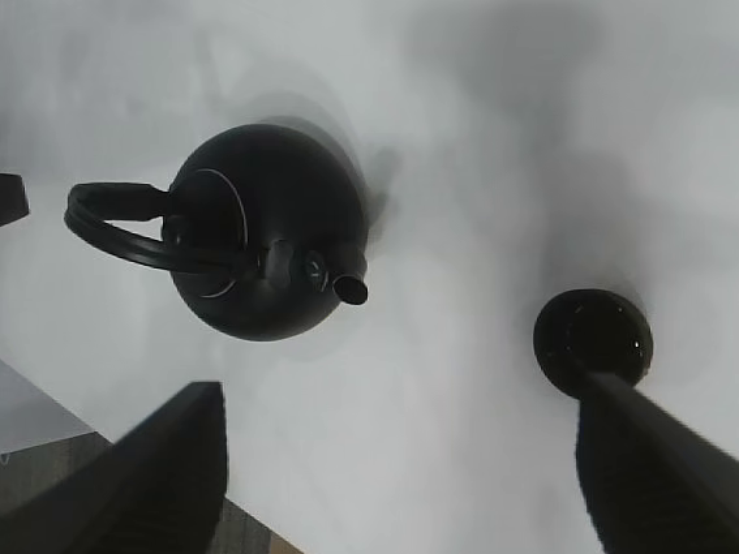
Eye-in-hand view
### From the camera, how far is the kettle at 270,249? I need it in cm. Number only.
34.3

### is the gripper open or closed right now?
open

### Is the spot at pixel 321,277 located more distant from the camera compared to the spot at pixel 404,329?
No.

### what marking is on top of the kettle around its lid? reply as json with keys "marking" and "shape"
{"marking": "thin light line", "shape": "curved, like a circle"}

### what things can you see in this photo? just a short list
black kettle, round black cup, pale tabletop, dark gripper fingers

